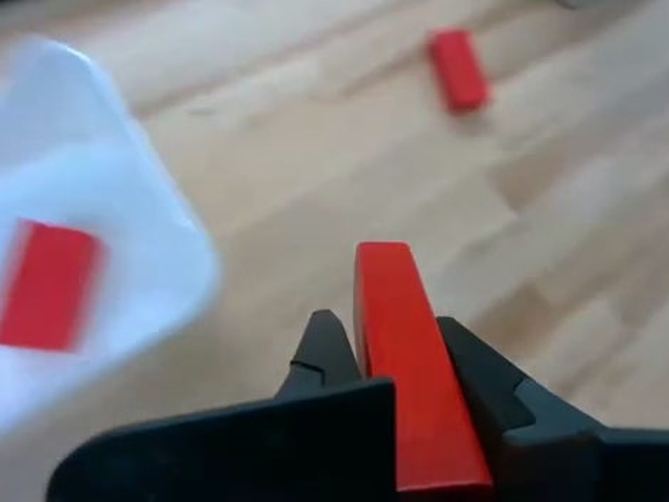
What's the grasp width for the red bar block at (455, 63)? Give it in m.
I'd estimate 0.033 m.

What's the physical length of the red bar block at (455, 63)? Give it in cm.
Roughly 6.1 cm at its longest.

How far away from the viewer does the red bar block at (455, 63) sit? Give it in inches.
The depth is 13.3 in.

